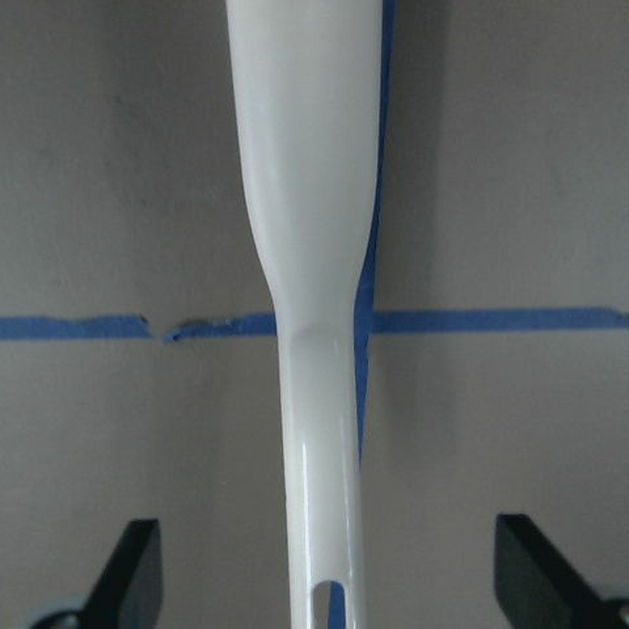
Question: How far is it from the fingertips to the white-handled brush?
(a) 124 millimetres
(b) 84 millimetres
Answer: a

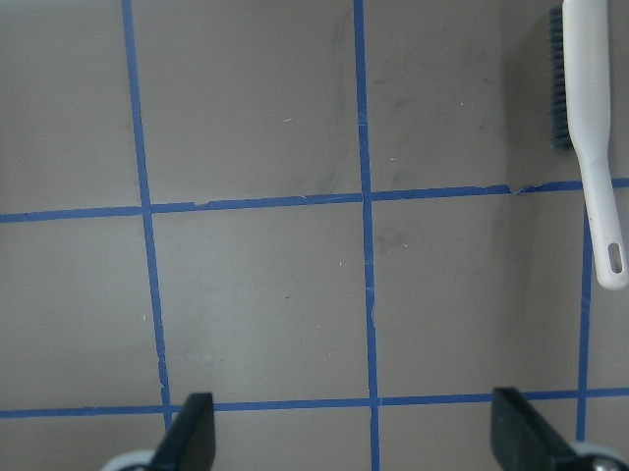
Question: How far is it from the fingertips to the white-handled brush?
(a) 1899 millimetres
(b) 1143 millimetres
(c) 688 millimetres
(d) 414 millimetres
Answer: d

